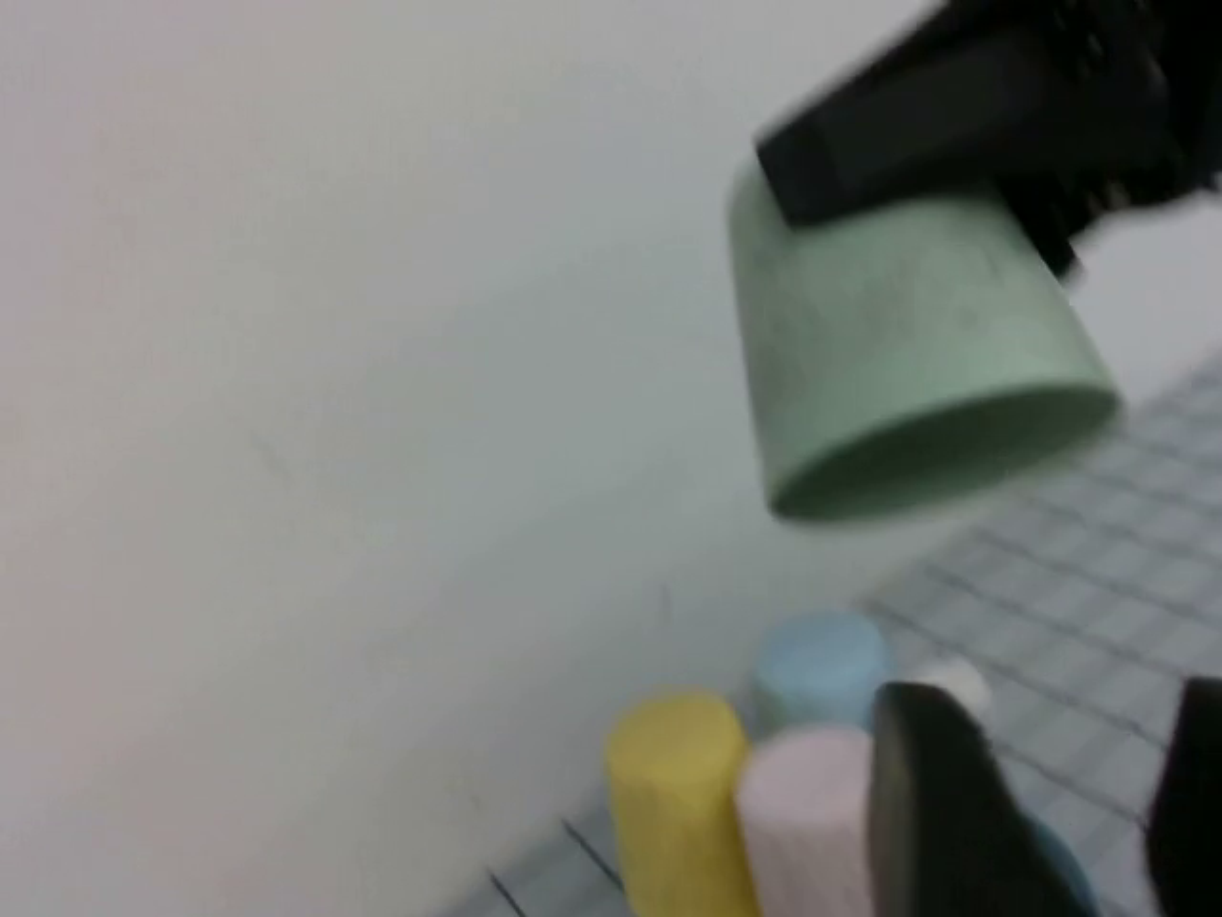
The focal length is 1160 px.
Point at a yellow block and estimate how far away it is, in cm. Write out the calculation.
Pixel: (676, 753)
Endpoints: (612, 810), (732, 803)
Size in pixels = √((732 − 612)² + (810 − 803)²) = 120 px
Actual size ≈ 4.6 cm
Depth = focal length × actual size ÷ size in pixels = 1160 × 4.6 ÷ 120 = 44.5 cm
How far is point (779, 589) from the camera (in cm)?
64.5
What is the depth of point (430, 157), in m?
0.47
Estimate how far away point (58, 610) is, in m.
0.45
